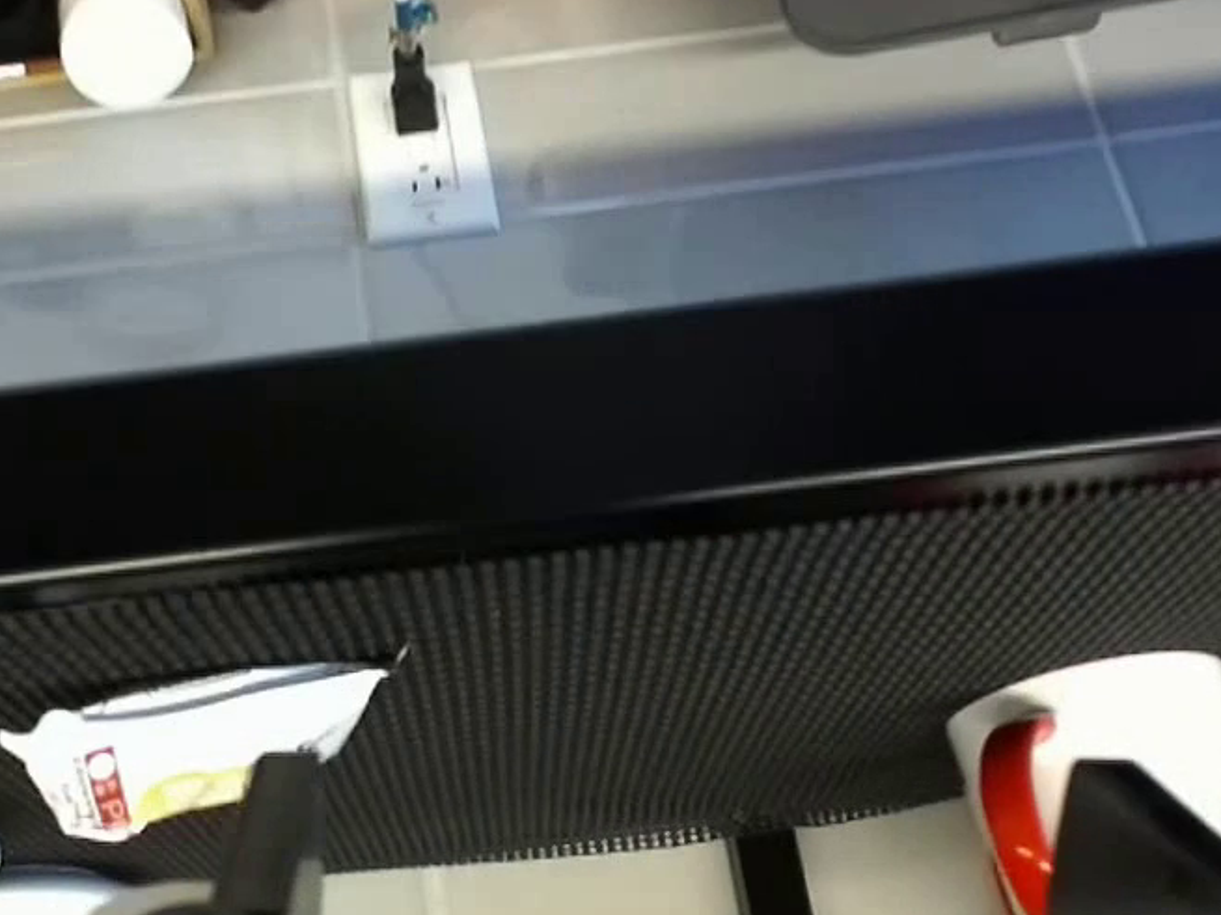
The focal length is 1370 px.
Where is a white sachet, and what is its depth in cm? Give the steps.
Position in the image: (211, 729)
Edge pixels: (36, 786), (361, 717)
Apparent size = √((361 - 36)² + (786 - 717)²) = 332 px
Real size ≈ 8.1 cm
Distance from the camera = focal length · real size / apparent size = 1370 · 8.1 / 332 = 33.4 cm
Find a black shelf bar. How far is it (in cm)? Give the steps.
Position in the image: (416, 451)
Edge pixels: (403, 344), (430, 561)
Apparent size = √((430 - 403)² + (561 - 344)²) = 219 px
Real size ≈ 4.7 cm
Distance from the camera = focal length · real size / apparent size = 1370 · 4.7 / 219 = 29.4 cm
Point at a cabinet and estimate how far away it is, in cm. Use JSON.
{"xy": [565, 675], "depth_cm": 37.1}
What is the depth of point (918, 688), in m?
0.422
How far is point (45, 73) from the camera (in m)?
0.745
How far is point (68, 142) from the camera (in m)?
0.757
